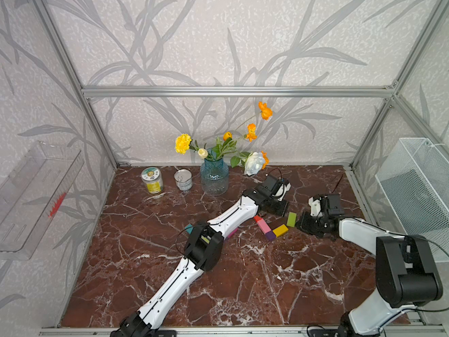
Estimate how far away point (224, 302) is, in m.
0.832
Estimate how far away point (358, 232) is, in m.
0.618
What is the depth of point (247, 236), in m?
0.995
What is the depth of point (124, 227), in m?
1.015
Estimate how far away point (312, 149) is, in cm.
121.9
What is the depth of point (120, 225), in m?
1.021
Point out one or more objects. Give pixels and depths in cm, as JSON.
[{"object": "white tin can", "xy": [183, 178], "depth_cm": 110.5}, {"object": "blue glass vase", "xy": [215, 174], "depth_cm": 104.9}, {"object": "yellow green tin can", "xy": [152, 177], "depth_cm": 107.0}, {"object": "aluminium frame post", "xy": [98, 127], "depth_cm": 106.8}, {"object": "yellow orange flower bouquet", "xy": [253, 163], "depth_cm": 85.3}]
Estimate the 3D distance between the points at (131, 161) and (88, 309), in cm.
69.0
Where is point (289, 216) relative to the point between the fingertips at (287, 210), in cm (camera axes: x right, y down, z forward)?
0.7, 2.5, -0.4
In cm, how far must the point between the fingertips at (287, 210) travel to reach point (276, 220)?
6.0
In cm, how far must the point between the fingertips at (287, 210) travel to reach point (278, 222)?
6.3
